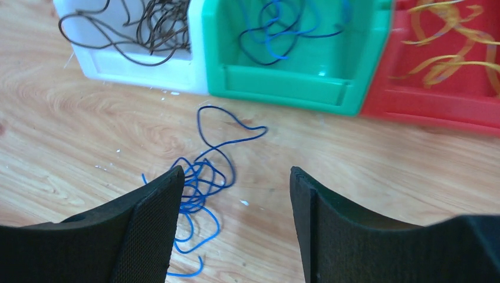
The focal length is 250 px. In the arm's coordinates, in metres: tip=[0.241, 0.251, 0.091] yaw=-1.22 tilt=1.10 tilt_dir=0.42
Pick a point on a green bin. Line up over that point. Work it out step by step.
Green bin: at (318, 81)
Spot straight below the gripper: (253, 182)
Offset right in the image: about 0.055 m
Offset up in the image: about 0.071 m
Image right, in the arm's axes = (cos(yaw), sin(yaw)) = (cos(-1.22), sin(-1.22)) = (0.344, -0.939)
Image up, in the arm's axes = (-sin(yaw), cos(yaw)) = (0.939, 0.344)
Move = offset right * image right + offset up * image up = 0.055 * (0.344, -0.939) + 0.071 * (0.939, 0.344) = (0.086, -0.027) m
Goal = tip + move = (0.241, 0.251) + (0.086, -0.027) = (0.327, 0.224) m
Distance to move = sqrt(0.086^2 + (-0.027)^2) = 0.090 m
Lined up before the move (within 0.02 m)? 0.090 >= 0.02, so no
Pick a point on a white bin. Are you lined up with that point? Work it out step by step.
White bin: at (179, 76)
Spot straight below the gripper: (253, 182)
Offset right in the image: about -0.056 m
Offset up in the image: about 0.085 m
Image right, in the arm's axes = (cos(yaw), sin(yaw)) = (cos(-1.22), sin(-1.22)) = (0.344, -0.939)
Image up, in the arm's axes = (-sin(yaw), cos(yaw)) = (0.939, 0.344)
Move = offset right * image right + offset up * image up = -0.056 * (0.344, -0.939) + 0.085 * (0.939, 0.344) = (0.061, 0.082) m
Goal = tip + move = (0.241, 0.251) + (0.061, 0.082) = (0.302, 0.333) m
Distance to move = sqrt(0.061^2 + 0.082^2) = 0.102 m
Lined up (within 0.02 m)? 0.102 >= 0.02, so no
